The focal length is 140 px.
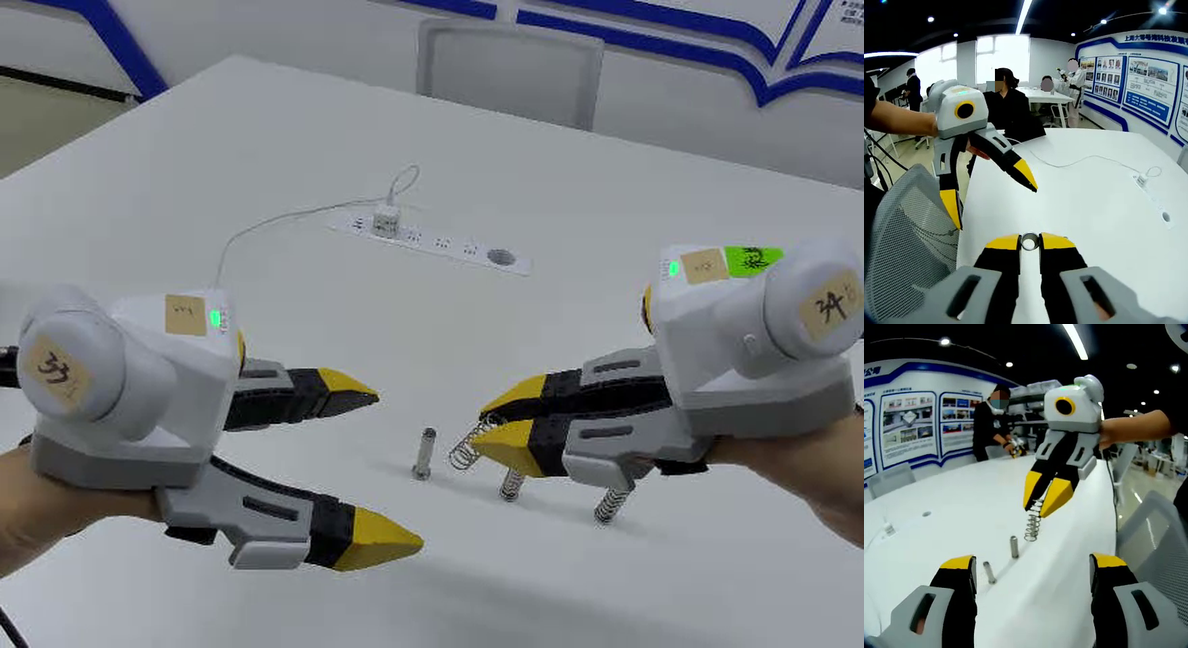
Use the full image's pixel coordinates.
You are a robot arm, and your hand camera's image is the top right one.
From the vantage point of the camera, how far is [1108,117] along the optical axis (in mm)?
2723

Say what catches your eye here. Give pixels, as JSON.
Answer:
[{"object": "spring", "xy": [1030, 240]}]

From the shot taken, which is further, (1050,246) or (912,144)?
(912,144)

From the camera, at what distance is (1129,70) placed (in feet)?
5.57

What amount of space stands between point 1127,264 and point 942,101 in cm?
44.0

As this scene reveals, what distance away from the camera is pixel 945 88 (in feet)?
0.51

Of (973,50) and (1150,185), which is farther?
(973,50)

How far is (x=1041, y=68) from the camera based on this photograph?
3747 millimetres

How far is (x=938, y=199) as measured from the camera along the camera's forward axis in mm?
282

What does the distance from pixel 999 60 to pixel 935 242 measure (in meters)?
4.67

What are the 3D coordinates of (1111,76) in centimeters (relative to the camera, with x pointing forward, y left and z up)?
(226.5, -182.6, 190.3)

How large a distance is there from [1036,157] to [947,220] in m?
0.38

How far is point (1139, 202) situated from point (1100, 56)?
3683mm

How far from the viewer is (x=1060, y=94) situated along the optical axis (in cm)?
248.3

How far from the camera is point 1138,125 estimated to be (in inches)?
73.84

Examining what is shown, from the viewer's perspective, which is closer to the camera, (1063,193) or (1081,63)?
(1063,193)

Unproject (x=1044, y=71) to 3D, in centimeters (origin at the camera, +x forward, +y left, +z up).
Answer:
(381.0, -55.5, 284.5)

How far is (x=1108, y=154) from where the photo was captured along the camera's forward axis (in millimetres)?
569
